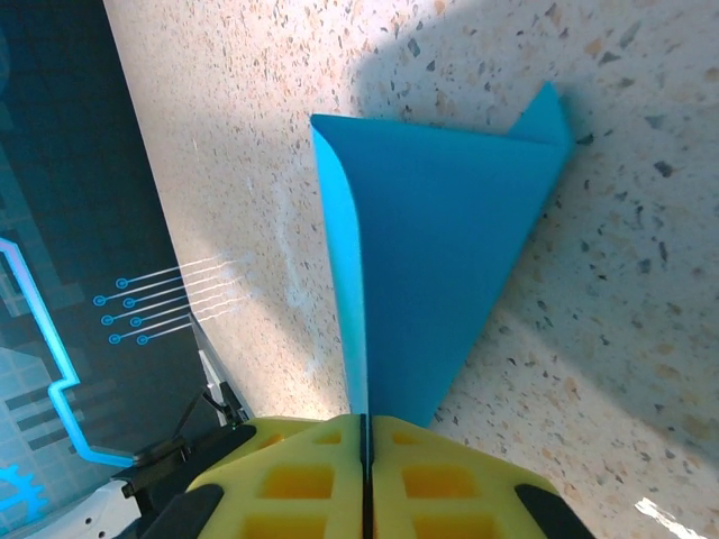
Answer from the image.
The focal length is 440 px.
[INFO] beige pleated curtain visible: False
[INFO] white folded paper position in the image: Can't see any white folded paper
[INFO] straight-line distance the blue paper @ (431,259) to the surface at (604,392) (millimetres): 45
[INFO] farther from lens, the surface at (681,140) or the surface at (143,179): surface at (143,179)
